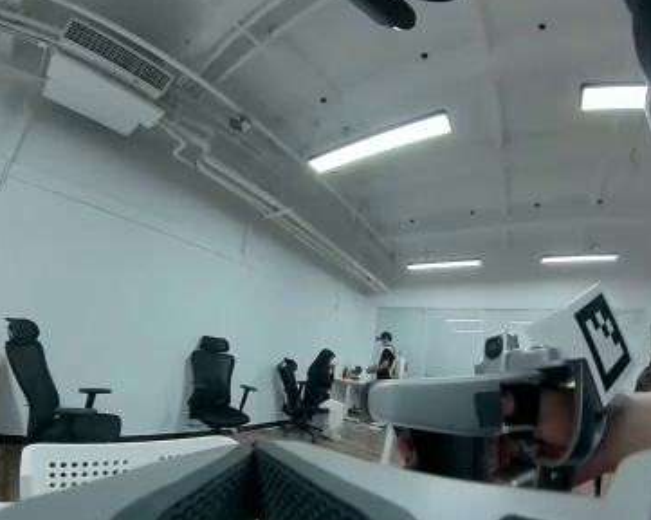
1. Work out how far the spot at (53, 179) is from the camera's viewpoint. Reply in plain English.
Roughly 1.54 m.
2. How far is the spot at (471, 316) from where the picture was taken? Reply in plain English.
About 5.09 m.
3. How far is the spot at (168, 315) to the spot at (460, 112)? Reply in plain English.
Estimated: 3.63 m.
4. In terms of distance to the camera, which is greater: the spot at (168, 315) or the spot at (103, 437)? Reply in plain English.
Looks like the spot at (168, 315).
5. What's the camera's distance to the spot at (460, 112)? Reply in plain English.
Around 2.77 m.
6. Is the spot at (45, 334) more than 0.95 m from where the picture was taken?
Yes.
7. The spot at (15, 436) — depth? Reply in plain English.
It's about 0.90 m away.
